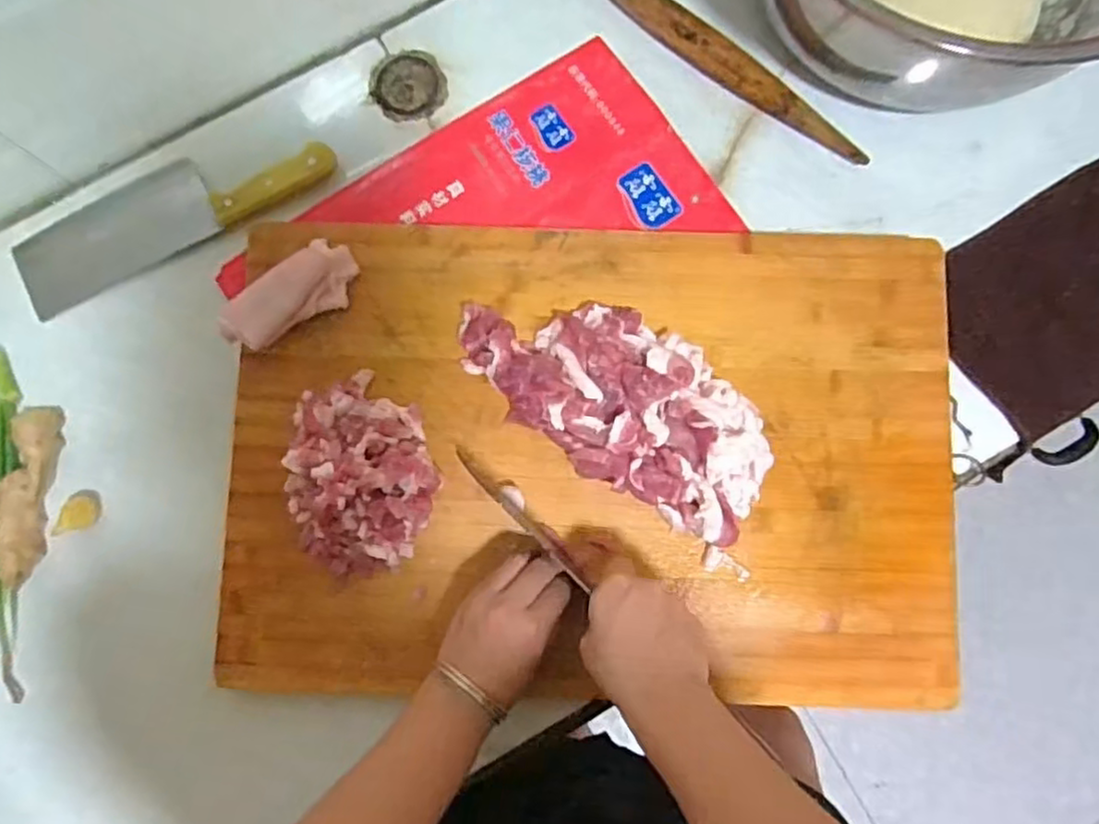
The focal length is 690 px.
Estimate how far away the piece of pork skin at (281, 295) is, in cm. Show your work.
Endpoints: (228, 339), (354, 258)
True size: about 11.6 cm
Apparent size = sqrt((354 - 228)^2 + (339 - 258)^2) = 150 px
Depth = focal length * true size / apparent size = 690 * 11.6 / 150 = 53.4 cm
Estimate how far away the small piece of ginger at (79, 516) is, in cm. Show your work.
Endpoints: (58, 514), (101, 514)
True size: about 3.6 cm
Apparent size = 101 - 58 = 43 px
Depth = focal length * true size / apparent size = 690 * 3.6 / 43 = 57.8 cm
